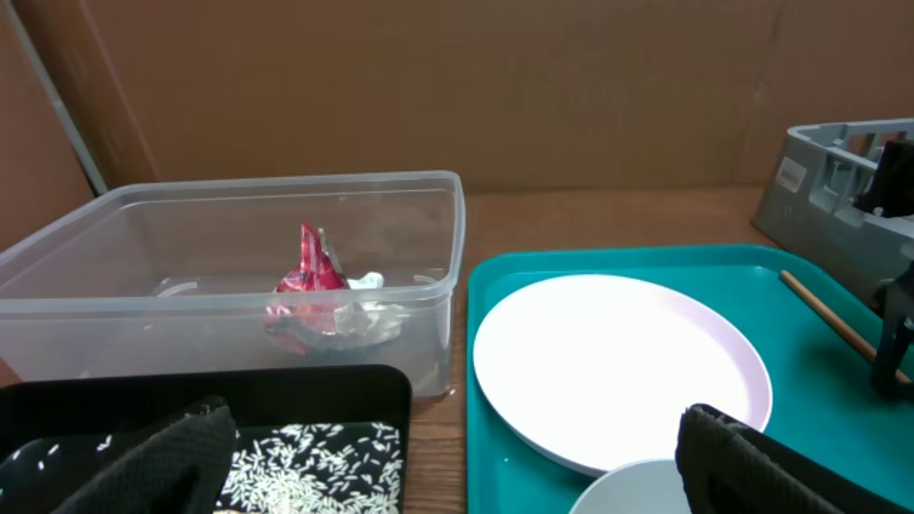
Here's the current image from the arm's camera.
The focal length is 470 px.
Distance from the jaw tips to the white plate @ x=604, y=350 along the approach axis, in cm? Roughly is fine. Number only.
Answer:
20
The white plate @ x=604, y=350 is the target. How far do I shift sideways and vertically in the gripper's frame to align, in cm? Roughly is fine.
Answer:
11 right; 14 down
